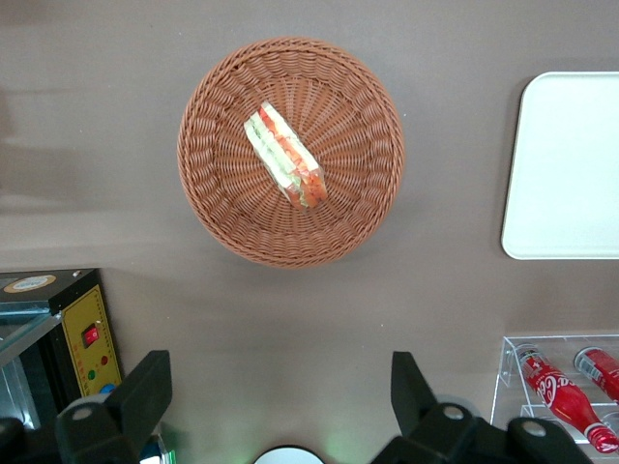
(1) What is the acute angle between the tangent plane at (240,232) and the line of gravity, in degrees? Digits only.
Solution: 30
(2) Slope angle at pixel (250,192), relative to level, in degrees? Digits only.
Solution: 3
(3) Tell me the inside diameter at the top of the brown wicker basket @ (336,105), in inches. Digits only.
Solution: 11
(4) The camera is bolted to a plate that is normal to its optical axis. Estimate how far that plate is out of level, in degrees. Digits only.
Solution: 15
